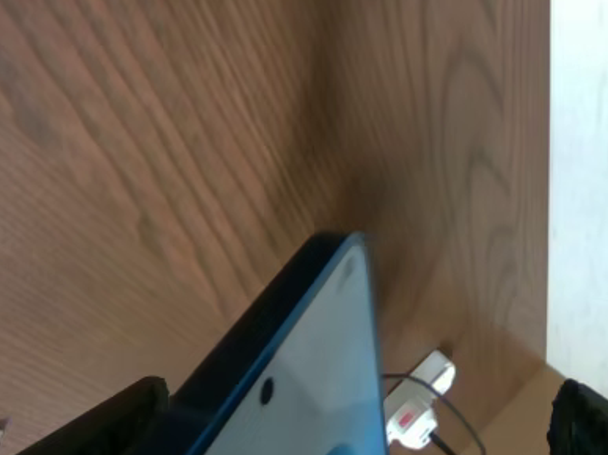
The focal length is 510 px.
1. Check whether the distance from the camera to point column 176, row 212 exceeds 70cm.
Nope.
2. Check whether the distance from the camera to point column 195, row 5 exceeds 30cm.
Nope.
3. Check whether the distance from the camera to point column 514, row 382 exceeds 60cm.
Yep.
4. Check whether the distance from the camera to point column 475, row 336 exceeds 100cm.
Nope.
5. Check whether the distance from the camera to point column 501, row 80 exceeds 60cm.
Nope.
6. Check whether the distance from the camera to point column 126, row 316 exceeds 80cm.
Nope.
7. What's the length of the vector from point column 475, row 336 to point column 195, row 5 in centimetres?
As the crow flies, point column 475, row 336 to point column 195, row 5 is 56.9cm.
